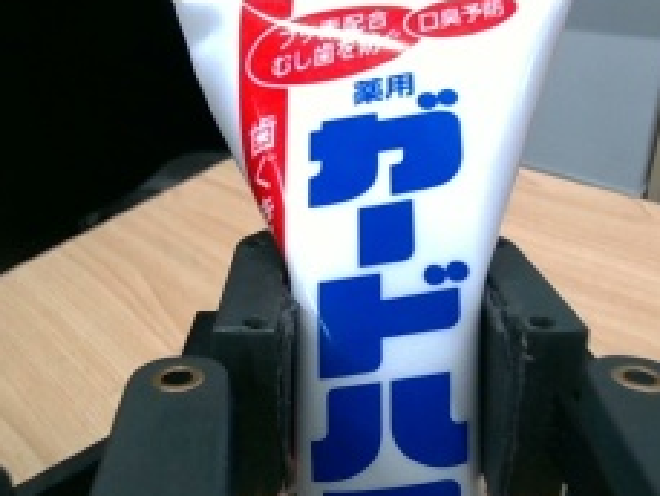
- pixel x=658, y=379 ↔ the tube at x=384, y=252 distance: 3.5 cm
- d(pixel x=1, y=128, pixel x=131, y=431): 127.5 cm
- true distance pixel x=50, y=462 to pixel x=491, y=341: 23.8 cm
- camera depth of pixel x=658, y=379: 7.2 cm
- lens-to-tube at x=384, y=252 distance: 8.2 cm
